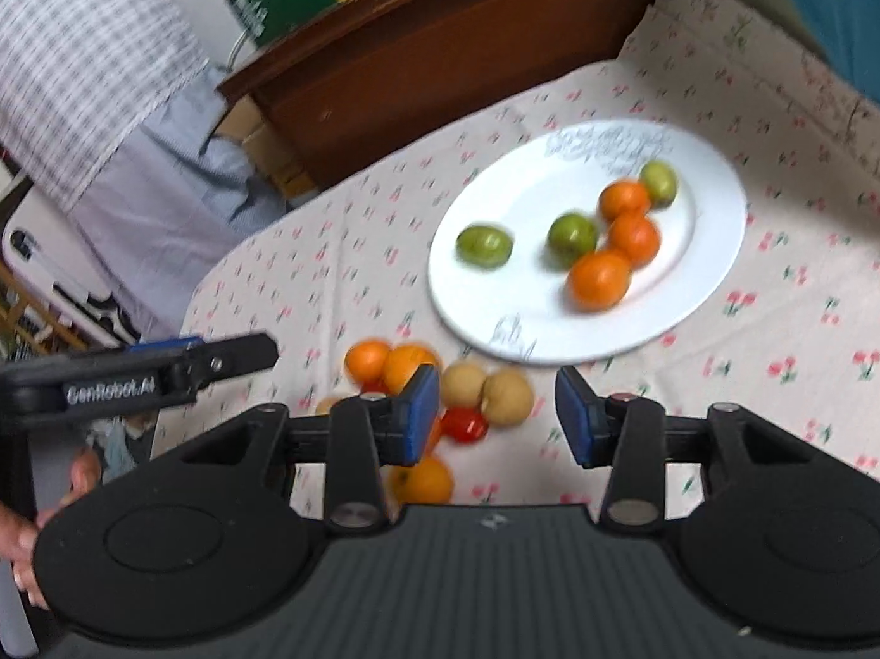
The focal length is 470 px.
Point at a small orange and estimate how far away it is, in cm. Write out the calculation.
Location: (627, 195)
Opposite edges: (599, 206), (647, 192)
Size in pixels = sqrt((647 - 599)^2 + (206 - 192)^2) = 50 px
Physical size: about 3.0 cm
Depth = focal length * physical size / size in pixels = 470 * 3.0 / 50 = 28.2 cm
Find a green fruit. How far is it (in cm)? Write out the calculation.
Location: (487, 246)
Opposite edges: (457, 237), (510, 254)
Size in pixels = sqrt((510 - 457)^2 + (254 - 237)^2) = 56 px
Physical size: about 3.6 cm
Depth = focal length * physical size / size in pixels = 470 * 3.6 / 56 = 30.2 cm
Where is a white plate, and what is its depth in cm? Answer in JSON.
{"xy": [511, 312], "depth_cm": 26.7}
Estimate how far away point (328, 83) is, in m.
0.448
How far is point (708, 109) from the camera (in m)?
0.326
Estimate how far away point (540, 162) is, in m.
0.349
